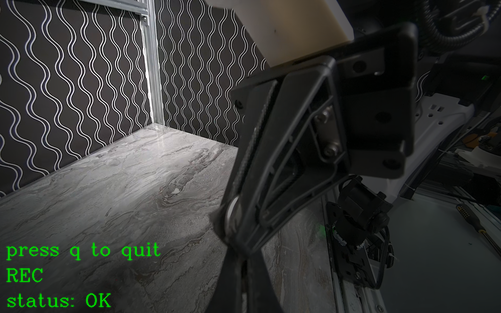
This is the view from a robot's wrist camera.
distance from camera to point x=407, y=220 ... 20.0 inches
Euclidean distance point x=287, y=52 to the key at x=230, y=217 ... 3.5 inches
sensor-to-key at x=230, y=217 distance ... 2.8 inches
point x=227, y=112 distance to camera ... 27.9 inches
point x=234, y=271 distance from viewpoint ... 2.6 inches
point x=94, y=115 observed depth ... 22.1 inches
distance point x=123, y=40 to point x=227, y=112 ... 16.3 inches
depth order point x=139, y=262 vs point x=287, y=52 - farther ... Point x=139, y=262
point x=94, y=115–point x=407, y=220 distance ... 39.4 inches
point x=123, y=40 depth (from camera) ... 23.3 inches
